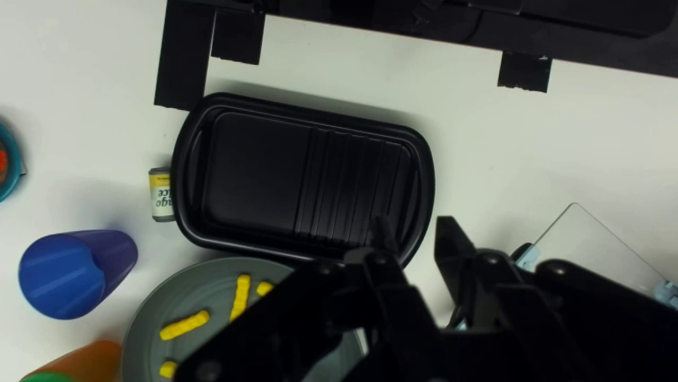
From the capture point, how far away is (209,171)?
0.413 metres

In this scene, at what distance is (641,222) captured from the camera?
40.7 cm

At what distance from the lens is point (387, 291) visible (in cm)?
10.2

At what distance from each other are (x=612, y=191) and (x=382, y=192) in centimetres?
23.8

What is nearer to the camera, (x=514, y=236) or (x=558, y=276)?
(x=558, y=276)

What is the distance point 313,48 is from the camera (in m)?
0.395

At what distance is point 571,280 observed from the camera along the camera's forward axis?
0.373 feet

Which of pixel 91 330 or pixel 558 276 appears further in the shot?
pixel 91 330

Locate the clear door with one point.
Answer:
(593,244)

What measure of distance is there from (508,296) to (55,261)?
43.2 centimetres

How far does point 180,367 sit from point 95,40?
431mm

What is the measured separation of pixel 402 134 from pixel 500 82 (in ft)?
0.380

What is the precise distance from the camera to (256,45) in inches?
15.61

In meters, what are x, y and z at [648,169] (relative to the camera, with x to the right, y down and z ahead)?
(0.316, -0.023, 0.399)

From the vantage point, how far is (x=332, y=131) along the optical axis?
400 millimetres

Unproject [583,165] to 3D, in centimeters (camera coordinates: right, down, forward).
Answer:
(25.1, -2.7, 40.1)

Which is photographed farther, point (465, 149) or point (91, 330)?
point (91, 330)

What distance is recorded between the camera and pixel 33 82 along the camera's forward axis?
408 mm
